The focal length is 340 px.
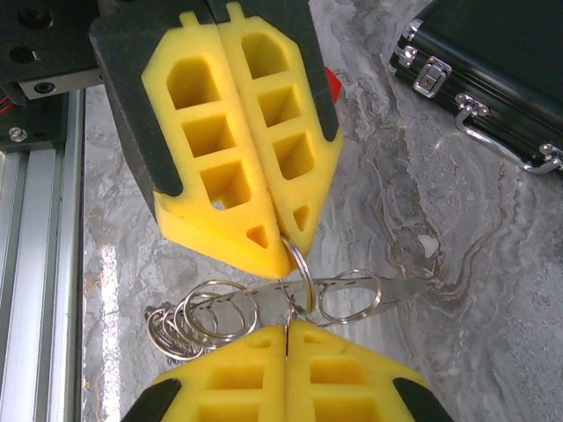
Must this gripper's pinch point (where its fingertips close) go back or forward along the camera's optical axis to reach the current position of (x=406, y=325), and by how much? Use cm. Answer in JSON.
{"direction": "forward", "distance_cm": 18.2}

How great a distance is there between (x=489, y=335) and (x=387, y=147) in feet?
0.64

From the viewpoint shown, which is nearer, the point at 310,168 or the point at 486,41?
the point at 310,168

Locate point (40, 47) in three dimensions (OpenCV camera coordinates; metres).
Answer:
(-0.063, -0.043, 0.089)

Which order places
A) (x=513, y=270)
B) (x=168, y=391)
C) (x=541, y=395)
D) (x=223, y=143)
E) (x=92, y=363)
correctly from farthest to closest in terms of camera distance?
(x=513, y=270), (x=541, y=395), (x=92, y=363), (x=223, y=143), (x=168, y=391)

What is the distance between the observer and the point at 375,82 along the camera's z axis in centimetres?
39.7

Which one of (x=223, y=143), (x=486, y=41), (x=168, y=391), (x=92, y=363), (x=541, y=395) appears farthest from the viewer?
(x=486, y=41)

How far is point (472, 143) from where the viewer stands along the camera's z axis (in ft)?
1.21

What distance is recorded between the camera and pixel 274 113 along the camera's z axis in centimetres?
9.1

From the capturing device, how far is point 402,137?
36.3 cm

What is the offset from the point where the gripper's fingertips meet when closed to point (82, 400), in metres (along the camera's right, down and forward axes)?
(-0.137, 0.093, 0.137)

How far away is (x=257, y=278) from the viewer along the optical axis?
0.917 ft

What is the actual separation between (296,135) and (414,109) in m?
0.34

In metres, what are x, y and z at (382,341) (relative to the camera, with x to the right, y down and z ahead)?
(0.078, 0.102, 0.268)

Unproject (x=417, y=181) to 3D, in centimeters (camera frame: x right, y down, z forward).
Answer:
(13.3, -3.0, 33.9)

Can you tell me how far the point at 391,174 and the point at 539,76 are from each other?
0.17 meters

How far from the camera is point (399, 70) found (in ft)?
1.25

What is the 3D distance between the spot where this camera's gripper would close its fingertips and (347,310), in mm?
195

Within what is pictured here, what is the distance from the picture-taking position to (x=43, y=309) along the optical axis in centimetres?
25.4

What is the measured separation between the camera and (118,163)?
31.4cm

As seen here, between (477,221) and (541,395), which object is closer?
(541,395)

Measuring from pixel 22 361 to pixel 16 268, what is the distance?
7.1cm

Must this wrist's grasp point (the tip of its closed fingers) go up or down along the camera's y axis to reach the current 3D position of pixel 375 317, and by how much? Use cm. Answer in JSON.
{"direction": "down", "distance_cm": 5.0}

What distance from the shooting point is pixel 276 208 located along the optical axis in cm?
8.7

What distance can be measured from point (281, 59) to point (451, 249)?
28.1cm

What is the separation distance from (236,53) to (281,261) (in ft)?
0.17

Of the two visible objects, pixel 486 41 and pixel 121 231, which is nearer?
pixel 121 231
